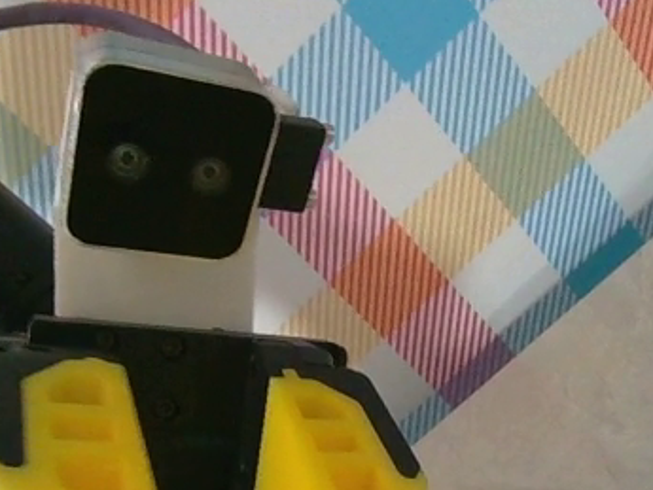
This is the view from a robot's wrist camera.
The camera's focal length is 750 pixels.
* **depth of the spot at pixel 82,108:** 15.8 cm
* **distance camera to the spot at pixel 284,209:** 18.3 cm
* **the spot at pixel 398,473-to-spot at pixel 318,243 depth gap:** 56.7 cm
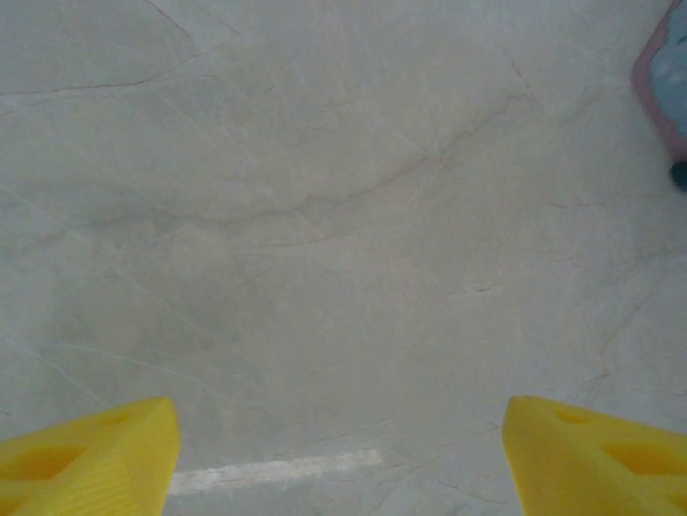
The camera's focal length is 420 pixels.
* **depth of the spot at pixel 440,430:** 21.8 cm
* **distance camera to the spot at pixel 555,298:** 24.6 cm
